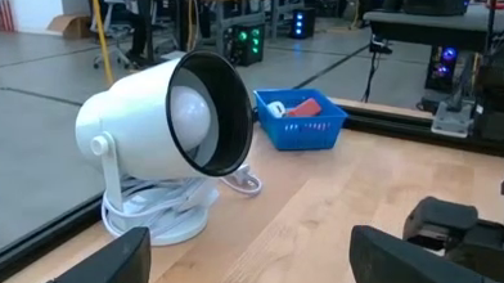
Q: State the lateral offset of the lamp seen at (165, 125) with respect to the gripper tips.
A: Left by 4.5 centimeters
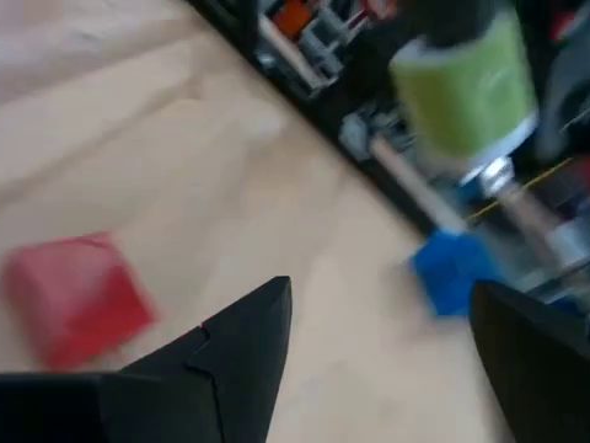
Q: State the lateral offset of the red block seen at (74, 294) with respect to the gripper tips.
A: Left by 13.0 centimeters
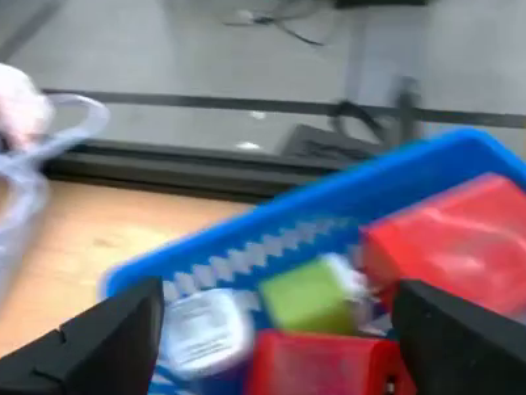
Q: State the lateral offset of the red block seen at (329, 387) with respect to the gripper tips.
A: Right by 1.4 centimeters
